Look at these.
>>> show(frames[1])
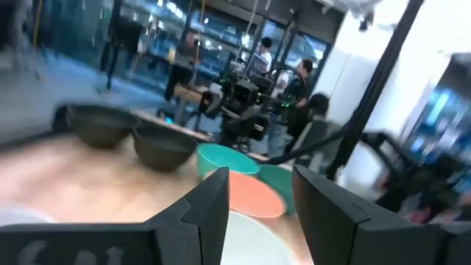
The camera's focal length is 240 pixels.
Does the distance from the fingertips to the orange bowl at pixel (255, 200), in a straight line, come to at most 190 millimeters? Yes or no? No
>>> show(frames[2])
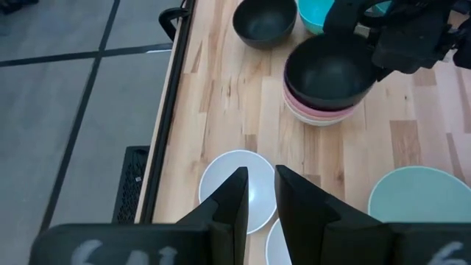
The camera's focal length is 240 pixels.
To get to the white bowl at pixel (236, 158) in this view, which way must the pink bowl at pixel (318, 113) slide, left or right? Left
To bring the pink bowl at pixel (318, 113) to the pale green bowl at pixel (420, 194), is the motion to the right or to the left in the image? Right
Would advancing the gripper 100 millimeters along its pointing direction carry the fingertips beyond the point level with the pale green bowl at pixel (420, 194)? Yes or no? No
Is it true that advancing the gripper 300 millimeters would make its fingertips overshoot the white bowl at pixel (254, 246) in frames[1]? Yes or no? Yes
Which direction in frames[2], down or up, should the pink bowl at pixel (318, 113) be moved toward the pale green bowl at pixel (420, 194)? Down
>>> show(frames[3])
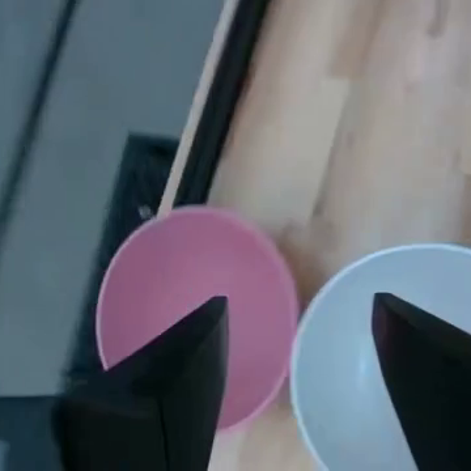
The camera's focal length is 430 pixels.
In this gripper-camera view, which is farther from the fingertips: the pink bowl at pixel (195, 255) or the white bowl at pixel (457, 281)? The pink bowl
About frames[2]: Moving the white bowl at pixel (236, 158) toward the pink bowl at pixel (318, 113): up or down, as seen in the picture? Up
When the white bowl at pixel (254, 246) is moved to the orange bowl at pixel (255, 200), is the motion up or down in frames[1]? Up
